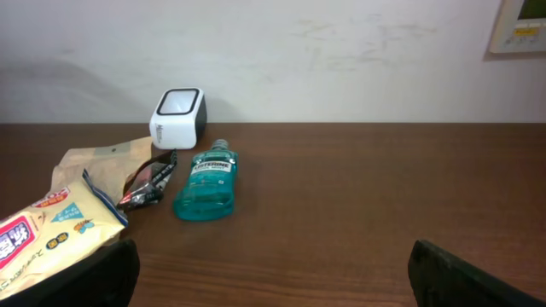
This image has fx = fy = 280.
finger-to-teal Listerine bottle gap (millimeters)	272
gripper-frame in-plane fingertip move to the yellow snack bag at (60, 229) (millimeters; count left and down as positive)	(220, 120)
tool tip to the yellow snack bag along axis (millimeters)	152
